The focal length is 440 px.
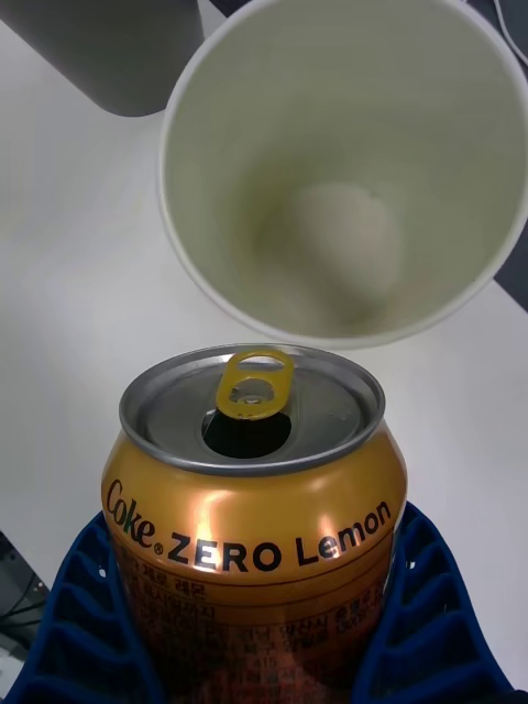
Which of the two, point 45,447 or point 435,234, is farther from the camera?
point 45,447

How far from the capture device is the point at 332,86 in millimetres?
311

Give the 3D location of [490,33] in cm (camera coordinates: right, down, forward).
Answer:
(11.9, -16.6, 22.1)

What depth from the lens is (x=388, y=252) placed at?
45.2cm

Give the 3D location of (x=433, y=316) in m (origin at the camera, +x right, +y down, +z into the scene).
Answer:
(0.091, -0.021, 0.226)

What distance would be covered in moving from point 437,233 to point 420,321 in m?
0.168

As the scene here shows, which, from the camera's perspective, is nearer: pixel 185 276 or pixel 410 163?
pixel 410 163

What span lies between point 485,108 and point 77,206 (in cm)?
43.9

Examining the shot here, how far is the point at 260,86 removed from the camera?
29.1 cm

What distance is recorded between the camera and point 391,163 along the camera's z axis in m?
0.382

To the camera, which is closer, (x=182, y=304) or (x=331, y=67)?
(x=331, y=67)

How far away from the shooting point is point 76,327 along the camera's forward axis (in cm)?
50.8

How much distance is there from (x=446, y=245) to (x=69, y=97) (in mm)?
472

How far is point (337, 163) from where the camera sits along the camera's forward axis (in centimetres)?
41.9

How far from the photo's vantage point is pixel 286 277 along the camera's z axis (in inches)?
18.32

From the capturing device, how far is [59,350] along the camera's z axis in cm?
50.8

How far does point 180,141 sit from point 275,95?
0.096m
